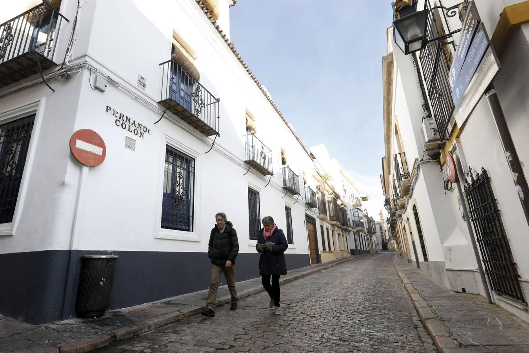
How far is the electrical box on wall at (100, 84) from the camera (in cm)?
485.2
